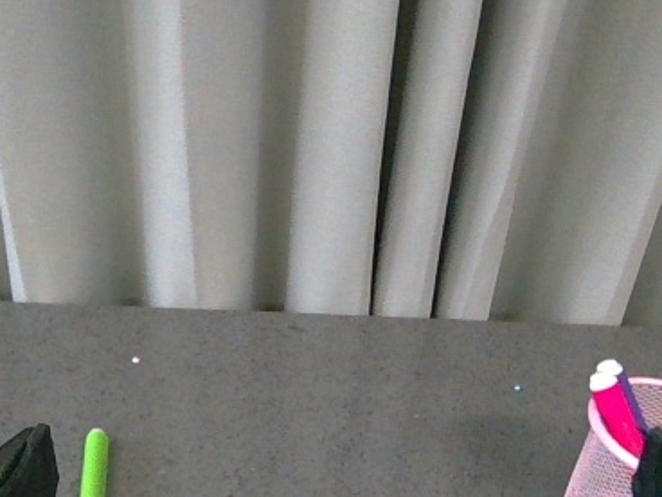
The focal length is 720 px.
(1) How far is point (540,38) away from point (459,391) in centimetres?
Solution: 27.2 centimetres.
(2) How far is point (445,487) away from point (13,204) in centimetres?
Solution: 40.8 centimetres.
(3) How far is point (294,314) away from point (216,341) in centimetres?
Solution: 8.4 centimetres.
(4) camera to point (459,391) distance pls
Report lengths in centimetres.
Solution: 57.9 centimetres.
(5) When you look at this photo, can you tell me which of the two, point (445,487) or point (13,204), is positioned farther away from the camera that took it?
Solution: Point (13,204).
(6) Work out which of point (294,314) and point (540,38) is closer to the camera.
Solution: Point (540,38).
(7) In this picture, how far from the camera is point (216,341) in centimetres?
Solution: 61.0 centimetres.
